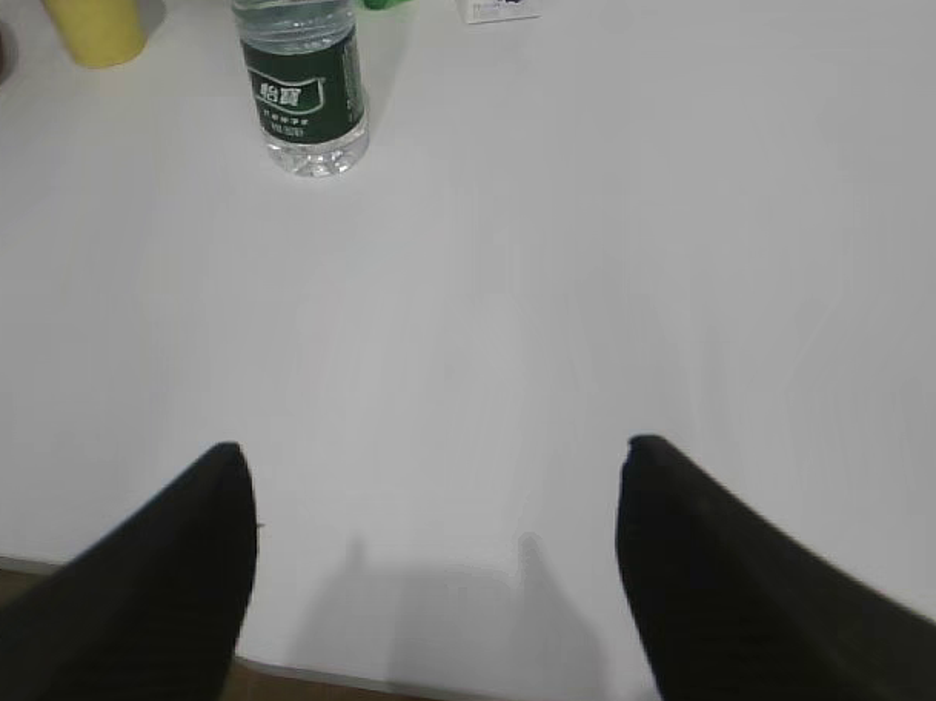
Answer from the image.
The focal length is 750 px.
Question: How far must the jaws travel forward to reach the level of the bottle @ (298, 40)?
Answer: 282 mm

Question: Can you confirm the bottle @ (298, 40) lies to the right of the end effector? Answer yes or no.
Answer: No

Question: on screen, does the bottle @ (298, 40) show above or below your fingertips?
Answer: Above

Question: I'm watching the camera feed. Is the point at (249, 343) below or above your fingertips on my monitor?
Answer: Above

